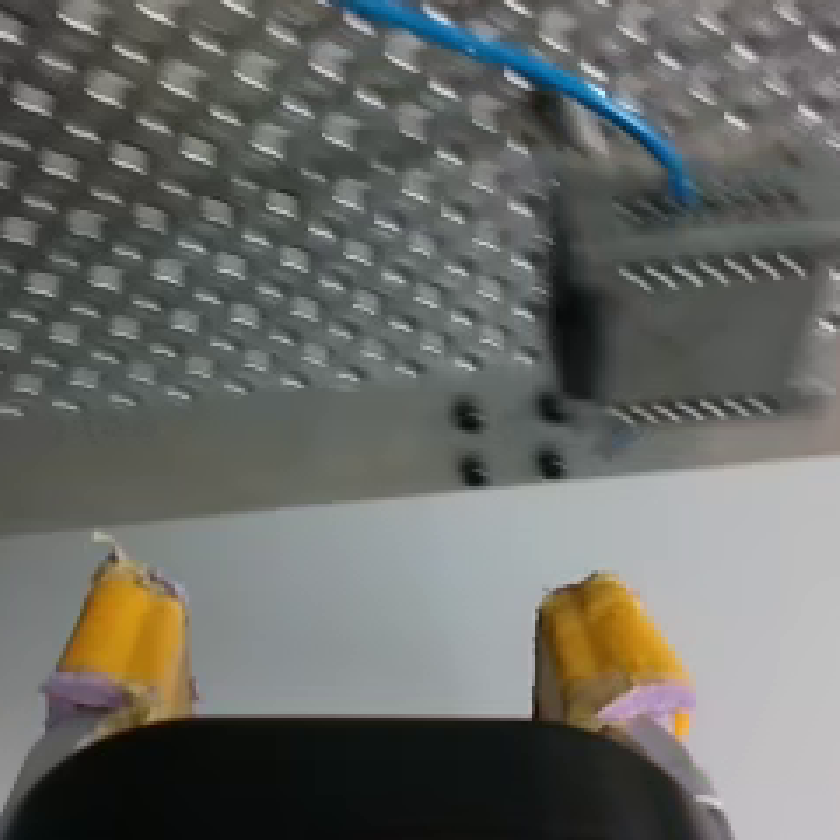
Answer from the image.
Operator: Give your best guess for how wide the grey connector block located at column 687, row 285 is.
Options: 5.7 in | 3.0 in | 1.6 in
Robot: 1.6 in
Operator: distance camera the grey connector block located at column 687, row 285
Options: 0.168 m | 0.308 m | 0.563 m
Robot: 0.168 m
